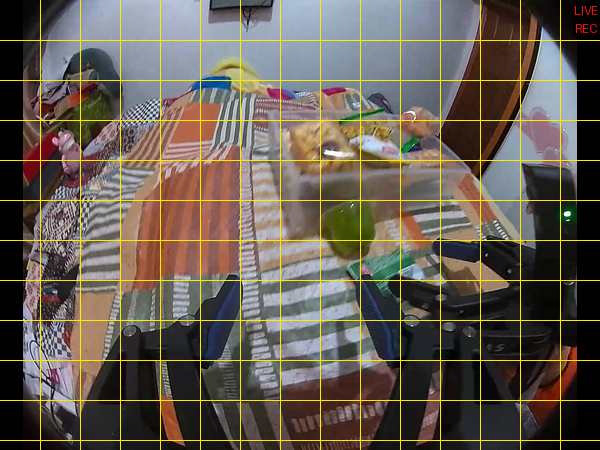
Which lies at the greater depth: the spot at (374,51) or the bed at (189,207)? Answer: the spot at (374,51)
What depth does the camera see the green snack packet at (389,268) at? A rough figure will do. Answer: ~174 mm
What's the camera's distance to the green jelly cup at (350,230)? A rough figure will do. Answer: ~191 mm
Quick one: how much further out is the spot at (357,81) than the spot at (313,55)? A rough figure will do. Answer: ~223 mm
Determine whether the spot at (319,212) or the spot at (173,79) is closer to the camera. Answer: the spot at (319,212)
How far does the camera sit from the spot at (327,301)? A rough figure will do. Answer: ~177 mm
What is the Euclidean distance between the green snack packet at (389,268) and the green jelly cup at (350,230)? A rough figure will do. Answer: ~50 mm
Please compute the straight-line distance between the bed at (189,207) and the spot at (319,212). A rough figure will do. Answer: ~160 mm
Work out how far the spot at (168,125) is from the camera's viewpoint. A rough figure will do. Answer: ~452 mm
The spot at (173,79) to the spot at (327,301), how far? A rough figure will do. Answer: ~1649 mm
